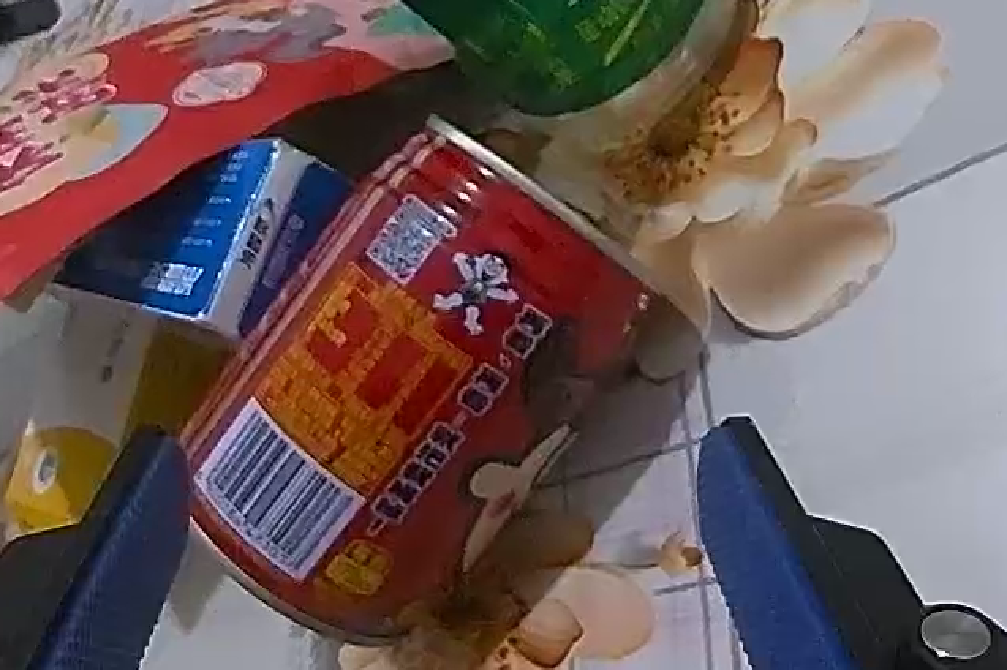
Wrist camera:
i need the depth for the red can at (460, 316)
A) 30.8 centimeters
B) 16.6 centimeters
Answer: B)
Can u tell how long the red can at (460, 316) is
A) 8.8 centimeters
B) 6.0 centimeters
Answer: A)
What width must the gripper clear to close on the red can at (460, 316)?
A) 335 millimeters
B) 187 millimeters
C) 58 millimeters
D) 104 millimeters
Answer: C)
